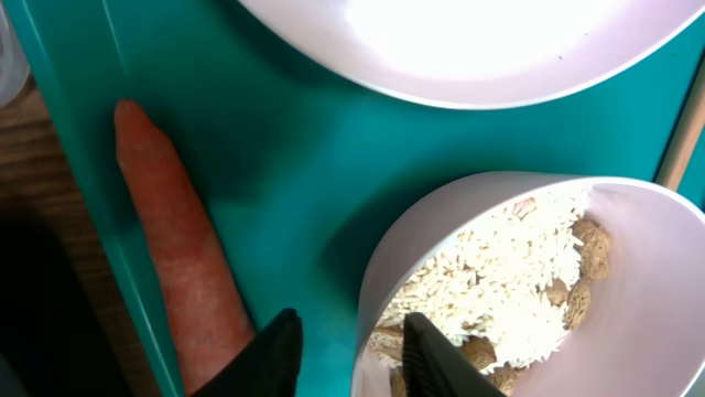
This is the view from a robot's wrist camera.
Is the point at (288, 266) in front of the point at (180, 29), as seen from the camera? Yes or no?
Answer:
no
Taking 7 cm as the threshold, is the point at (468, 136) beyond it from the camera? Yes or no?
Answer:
yes
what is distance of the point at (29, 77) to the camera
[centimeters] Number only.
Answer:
9.9
